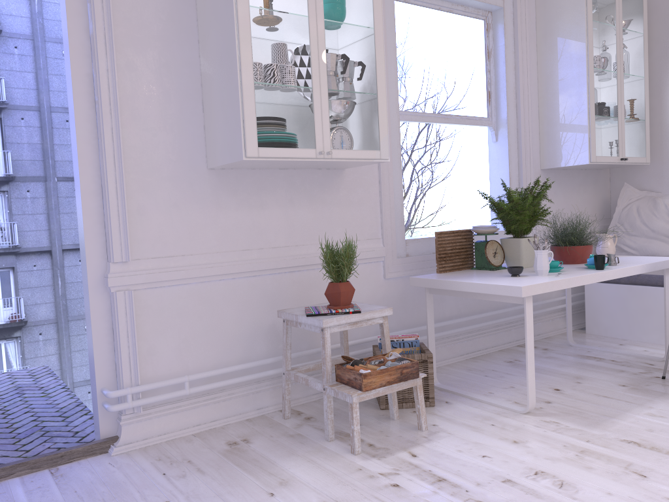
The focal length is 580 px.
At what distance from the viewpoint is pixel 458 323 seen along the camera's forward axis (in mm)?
3820

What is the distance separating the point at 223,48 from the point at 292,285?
123cm

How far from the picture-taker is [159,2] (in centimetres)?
264

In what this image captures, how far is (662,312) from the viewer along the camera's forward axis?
3.85m

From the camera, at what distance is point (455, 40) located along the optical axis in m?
3.96

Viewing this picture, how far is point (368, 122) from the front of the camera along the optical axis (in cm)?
284

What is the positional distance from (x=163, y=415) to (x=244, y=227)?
0.97 meters

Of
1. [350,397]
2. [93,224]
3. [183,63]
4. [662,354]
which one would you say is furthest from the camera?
[662,354]

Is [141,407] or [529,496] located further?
[141,407]

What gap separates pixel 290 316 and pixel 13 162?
12.7 ft

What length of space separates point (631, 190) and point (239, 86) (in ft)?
11.4

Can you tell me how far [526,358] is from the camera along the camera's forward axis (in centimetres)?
268

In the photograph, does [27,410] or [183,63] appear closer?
[183,63]

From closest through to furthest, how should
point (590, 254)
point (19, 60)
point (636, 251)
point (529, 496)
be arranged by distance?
1. point (529, 496)
2. point (590, 254)
3. point (636, 251)
4. point (19, 60)

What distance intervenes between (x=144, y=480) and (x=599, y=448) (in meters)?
1.79

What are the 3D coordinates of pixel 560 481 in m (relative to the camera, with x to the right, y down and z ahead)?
(0.80, 0.81, 2.05)

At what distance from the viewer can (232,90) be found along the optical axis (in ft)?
8.22

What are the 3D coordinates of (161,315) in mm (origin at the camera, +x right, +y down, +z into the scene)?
(-800, 297, 2672)

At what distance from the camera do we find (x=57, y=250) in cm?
547

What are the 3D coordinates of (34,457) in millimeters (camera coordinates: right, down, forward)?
(-1235, 853, 2390)

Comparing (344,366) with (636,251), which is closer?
(344,366)

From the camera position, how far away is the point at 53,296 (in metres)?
5.46

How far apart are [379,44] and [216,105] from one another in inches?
34.4
